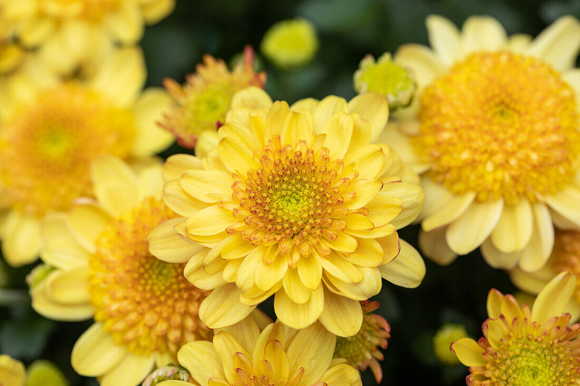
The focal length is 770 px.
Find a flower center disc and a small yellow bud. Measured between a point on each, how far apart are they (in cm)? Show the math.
Flower center disc: at (143, 287), depth ≈ 14.5 cm
Small yellow bud: at (386, 80), depth ≈ 14.8 cm
Gap across the image ≈ 6.0 cm
Depth gap = 14.8 − 14.5 = 0.3 cm
Total distance = √(gap across the image² + depth gap²) = √(6.0² + 0.3²) = 6.0 cm
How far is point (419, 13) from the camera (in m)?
0.179
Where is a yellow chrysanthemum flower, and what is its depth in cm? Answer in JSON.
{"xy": [293, 213], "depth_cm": 13.1}
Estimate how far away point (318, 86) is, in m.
0.177
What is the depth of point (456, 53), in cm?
16.4
